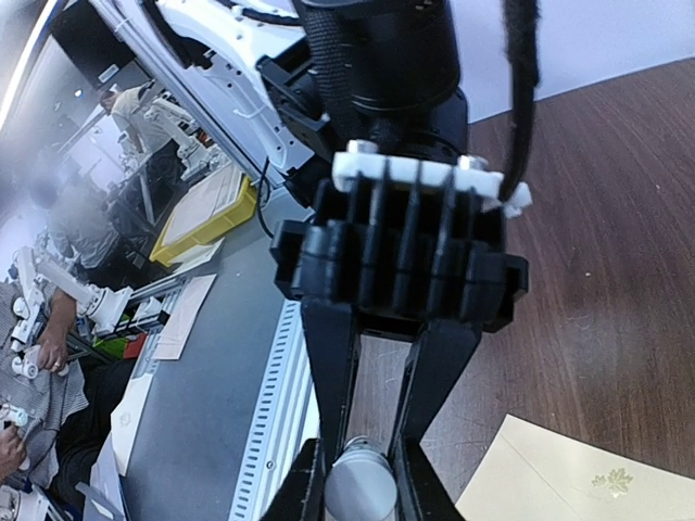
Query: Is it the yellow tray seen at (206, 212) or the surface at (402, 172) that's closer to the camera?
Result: the surface at (402, 172)
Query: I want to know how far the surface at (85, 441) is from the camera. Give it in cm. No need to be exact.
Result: 70 centimetres
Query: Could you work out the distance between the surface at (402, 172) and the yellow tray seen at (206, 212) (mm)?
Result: 840 millimetres
